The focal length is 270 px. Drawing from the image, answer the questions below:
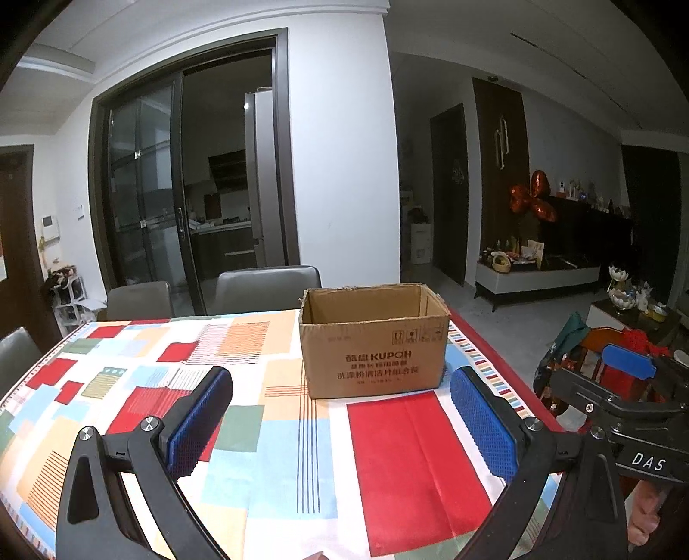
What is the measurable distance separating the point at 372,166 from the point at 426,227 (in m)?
2.38

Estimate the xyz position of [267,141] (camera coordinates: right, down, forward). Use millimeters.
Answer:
(-449, -916, 1369)

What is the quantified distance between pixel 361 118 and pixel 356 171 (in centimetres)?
32.0

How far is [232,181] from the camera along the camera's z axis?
11.052 ft

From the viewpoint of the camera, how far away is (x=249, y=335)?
2.152 feet

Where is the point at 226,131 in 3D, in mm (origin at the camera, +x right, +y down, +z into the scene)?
(-1559, -2194, 2868)

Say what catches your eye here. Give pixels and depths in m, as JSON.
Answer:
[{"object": "patchwork tablecloth", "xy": [128, 387], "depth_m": 0.429}, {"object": "cardboard box", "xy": [374, 345], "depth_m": 0.389}]

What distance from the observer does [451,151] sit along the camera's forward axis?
8.601 ft

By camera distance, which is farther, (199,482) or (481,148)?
(481,148)

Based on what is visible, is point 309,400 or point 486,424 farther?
point 309,400

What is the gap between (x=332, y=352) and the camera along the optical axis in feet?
1.28

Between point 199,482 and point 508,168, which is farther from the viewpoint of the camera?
point 508,168

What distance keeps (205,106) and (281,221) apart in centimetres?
279.8

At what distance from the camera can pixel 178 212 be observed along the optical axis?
55.20 inches

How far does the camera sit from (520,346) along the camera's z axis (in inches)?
64.66

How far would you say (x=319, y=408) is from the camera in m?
0.41

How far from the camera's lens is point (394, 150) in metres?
1.32

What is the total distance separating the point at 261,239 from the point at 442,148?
257.0 cm
